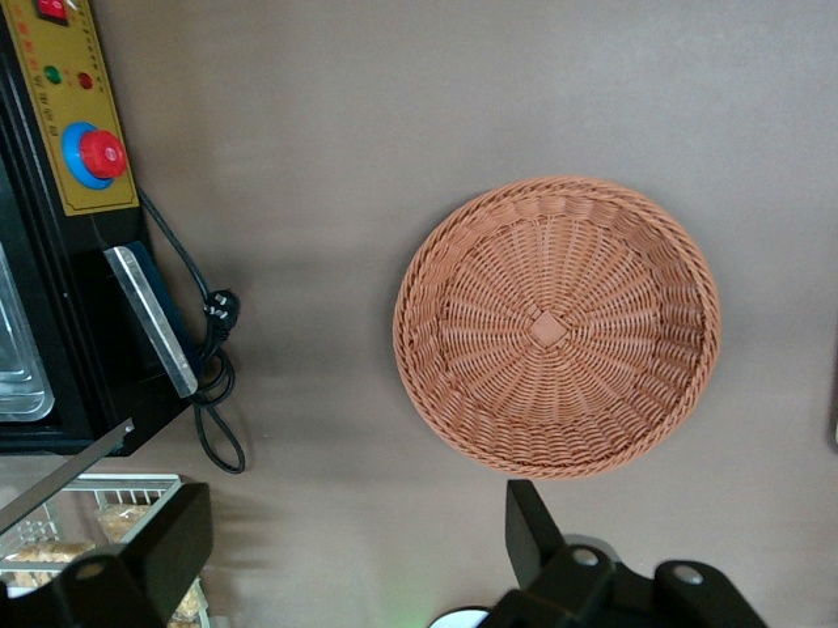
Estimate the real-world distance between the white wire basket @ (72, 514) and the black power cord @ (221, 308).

Approximately 16 inches.

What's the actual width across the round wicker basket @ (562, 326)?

Approximately 11 inches.

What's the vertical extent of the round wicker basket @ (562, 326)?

Approximately 2 inches.

